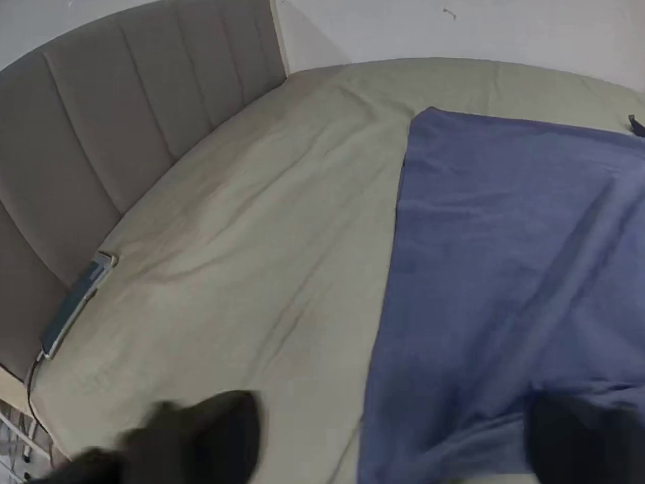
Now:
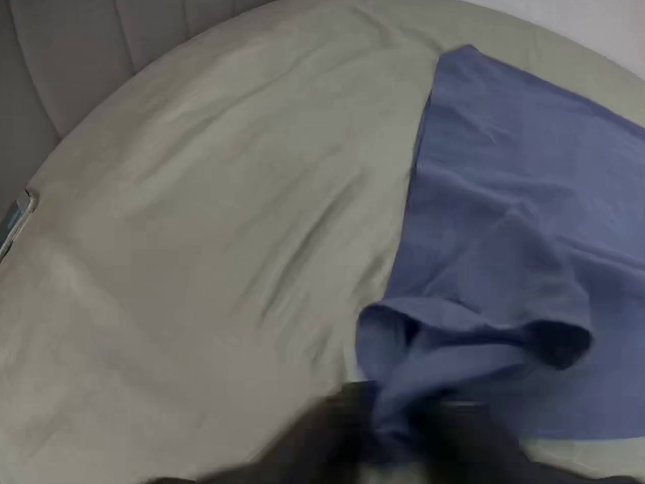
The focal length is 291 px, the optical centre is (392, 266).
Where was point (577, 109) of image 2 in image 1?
[527, 133]
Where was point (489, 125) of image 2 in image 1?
[450, 166]
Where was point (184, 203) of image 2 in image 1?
[253, 249]
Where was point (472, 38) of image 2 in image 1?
[438, 95]
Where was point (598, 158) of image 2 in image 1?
[542, 167]
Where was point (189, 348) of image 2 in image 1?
[271, 326]
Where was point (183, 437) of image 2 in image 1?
[268, 377]
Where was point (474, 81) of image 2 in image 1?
[439, 135]
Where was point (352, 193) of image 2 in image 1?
[362, 228]
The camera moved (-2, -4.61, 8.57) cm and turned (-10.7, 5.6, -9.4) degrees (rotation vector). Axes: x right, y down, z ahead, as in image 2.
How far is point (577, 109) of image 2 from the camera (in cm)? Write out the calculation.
In image 1: (527, 133)
Lens distortion: too large to triangulate
Depth by eye ≈ 26.9 cm
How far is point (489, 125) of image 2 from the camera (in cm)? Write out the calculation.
In image 1: (450, 166)
Lens distortion: too large to triangulate
Depth by eye ≈ 21.1 cm
